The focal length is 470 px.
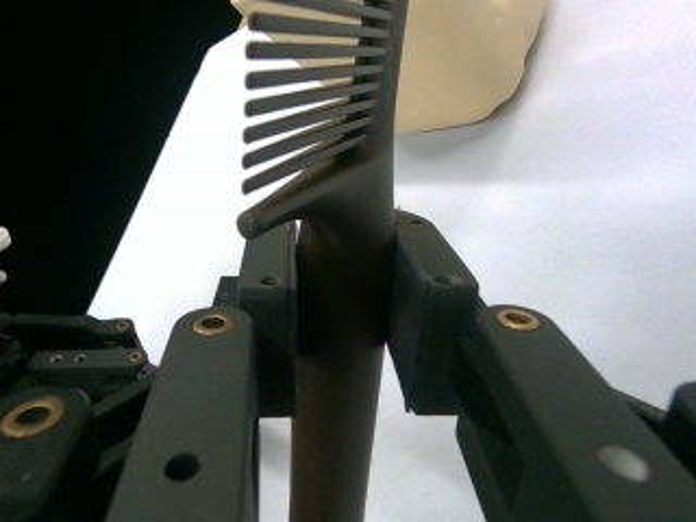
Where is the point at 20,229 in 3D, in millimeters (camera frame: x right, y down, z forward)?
(-757, -73, 1022)

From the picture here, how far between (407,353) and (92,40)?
1255 mm

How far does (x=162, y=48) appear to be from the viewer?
45.94 inches

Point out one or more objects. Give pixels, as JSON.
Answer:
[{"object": "teeth", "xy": [312, 98]}]

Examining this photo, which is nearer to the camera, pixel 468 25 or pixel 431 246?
pixel 431 246

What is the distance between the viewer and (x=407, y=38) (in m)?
0.18

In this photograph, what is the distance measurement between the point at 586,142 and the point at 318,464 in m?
0.16

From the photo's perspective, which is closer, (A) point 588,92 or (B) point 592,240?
(B) point 592,240

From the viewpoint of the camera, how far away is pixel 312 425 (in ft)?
0.32

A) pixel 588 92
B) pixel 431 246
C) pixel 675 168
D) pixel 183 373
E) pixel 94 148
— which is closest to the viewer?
pixel 183 373

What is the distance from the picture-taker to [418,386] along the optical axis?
8.5cm

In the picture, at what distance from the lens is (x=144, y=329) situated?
0.38 m

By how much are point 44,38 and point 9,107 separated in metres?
0.17

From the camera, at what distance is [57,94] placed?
102.0cm

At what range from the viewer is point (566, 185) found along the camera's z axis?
18.7cm

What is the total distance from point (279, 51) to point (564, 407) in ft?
0.20

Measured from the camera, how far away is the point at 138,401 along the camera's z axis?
68 mm

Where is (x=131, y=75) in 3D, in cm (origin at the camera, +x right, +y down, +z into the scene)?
(-53.8, -46.3, 112.5)
